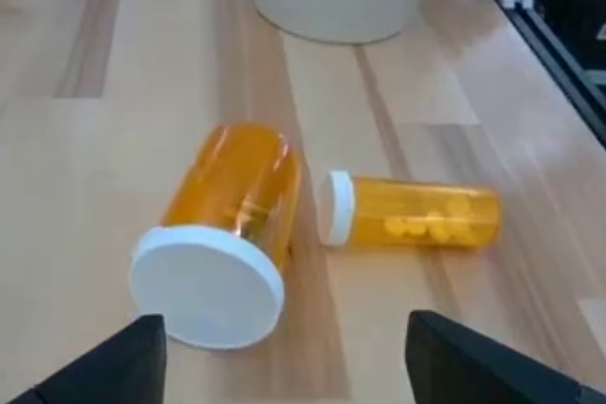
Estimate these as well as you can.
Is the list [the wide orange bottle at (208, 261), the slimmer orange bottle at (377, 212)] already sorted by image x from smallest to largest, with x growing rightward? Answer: Yes.
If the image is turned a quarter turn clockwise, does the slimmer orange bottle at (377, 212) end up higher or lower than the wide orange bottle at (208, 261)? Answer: Lower.
